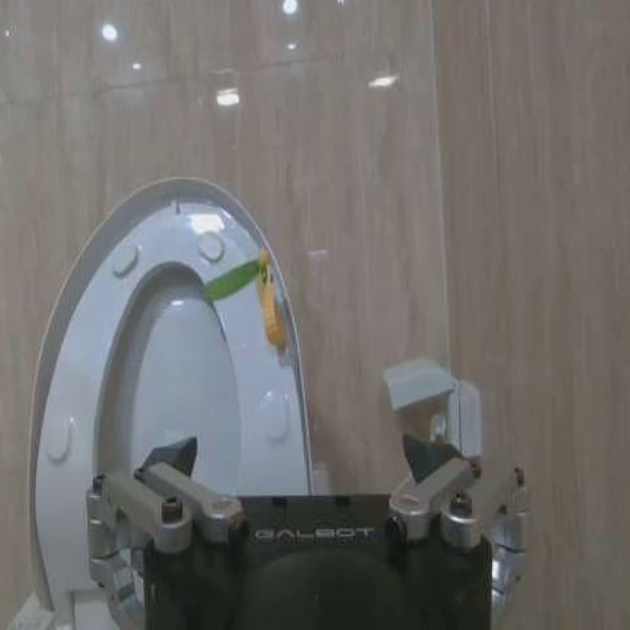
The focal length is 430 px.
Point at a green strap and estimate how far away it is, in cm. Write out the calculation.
Location: (235, 279)
Edge pixels: (209, 295), (259, 265)
Span in the image = √((259 − 209)² + (295 − 265)²) = 58 px
Physical span ≈ 7.8 cm
Distance = focal length × physical span / span in the image = 430 × 7.8 / 58 = 57.8 cm
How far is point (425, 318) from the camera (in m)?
0.89
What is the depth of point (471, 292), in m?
0.74
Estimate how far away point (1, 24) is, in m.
0.93
